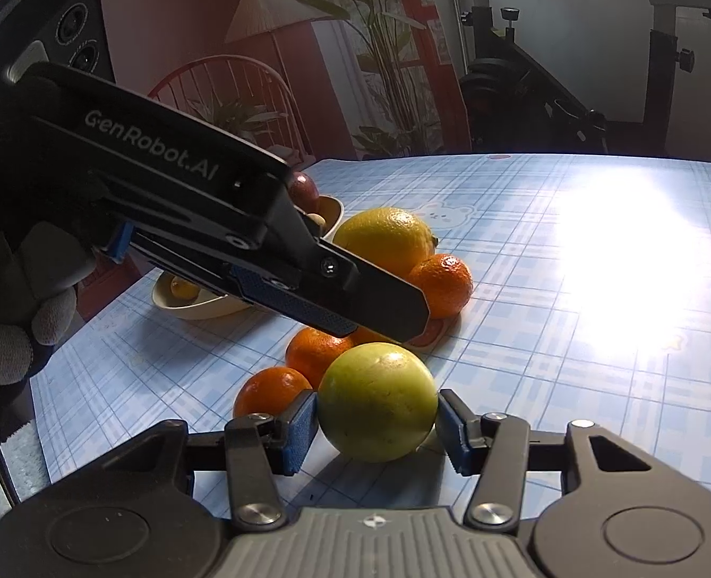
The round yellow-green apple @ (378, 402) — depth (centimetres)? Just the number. 11.9
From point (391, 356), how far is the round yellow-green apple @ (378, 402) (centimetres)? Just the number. 1.5
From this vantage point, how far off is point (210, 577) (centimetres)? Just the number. 4.2
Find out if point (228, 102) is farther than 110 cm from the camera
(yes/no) no
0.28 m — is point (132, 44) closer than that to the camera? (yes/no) no
